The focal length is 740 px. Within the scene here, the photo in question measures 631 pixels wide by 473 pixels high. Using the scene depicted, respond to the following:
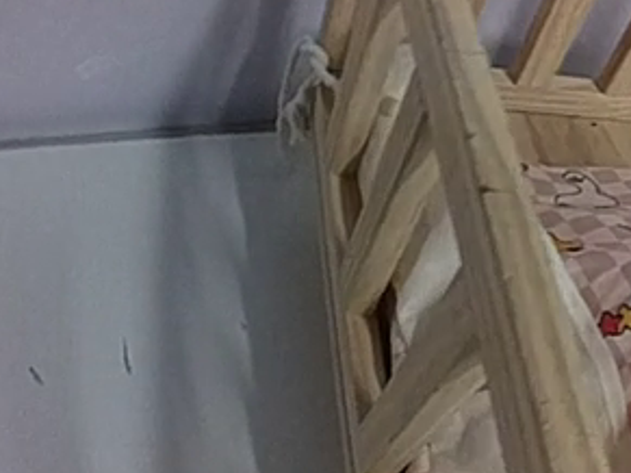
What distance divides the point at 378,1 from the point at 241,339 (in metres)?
0.257

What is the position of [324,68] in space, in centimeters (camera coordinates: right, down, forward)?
(0.5, -10.3, 44.4)

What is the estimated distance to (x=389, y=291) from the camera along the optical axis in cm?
35.3

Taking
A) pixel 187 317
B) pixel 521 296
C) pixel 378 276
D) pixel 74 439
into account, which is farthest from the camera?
pixel 187 317

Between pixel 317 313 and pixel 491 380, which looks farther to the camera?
pixel 317 313

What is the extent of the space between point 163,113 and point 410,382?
0.389 m

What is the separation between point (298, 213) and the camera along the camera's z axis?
566 mm

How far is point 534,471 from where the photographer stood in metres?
0.170

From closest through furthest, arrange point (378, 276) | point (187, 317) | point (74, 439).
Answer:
point (378, 276) → point (74, 439) → point (187, 317)

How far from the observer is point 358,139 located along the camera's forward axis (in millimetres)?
391

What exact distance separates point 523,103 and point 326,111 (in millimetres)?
163

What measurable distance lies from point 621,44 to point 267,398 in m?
0.349

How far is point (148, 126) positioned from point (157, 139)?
0.024 meters

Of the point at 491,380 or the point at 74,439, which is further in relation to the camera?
the point at 74,439

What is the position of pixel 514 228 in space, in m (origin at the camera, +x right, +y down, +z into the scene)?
(0.057, -0.002, 0.204)

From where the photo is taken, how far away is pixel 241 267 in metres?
0.530

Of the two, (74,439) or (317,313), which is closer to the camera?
(74,439)

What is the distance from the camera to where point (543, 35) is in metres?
0.462

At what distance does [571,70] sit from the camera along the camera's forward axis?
0.558m

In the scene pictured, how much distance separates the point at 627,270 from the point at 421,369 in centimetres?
12.7

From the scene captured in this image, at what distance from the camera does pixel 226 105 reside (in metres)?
0.601

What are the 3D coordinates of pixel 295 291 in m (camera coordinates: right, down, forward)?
(-0.014, 0.039, 0.527)

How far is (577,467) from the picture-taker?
164 millimetres
